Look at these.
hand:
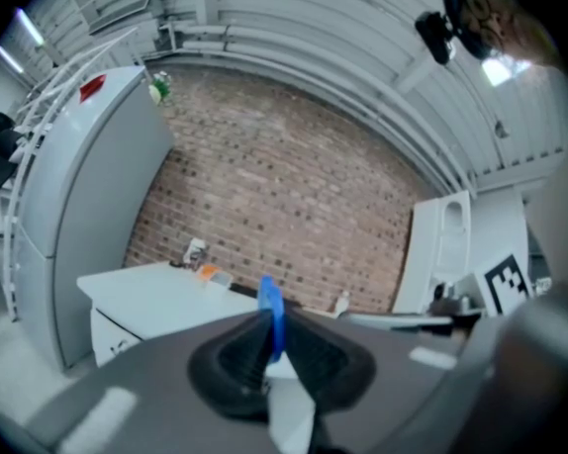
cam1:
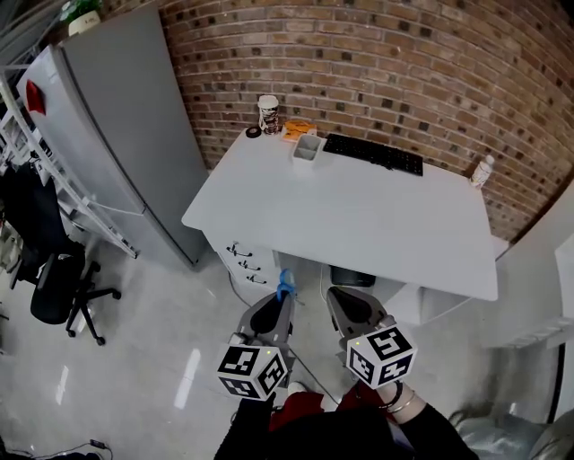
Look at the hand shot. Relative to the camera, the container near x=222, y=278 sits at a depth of 68.9 centimeters.
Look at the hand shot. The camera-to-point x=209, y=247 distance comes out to 82.9 centimeters.
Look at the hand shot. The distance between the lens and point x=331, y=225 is 103.6 centimeters.
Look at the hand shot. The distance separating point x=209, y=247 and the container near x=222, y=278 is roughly 24.0 centimeters.
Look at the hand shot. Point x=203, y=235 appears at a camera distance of 82.8 centimeters.
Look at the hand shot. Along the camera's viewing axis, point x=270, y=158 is 98.4 centimeters out.
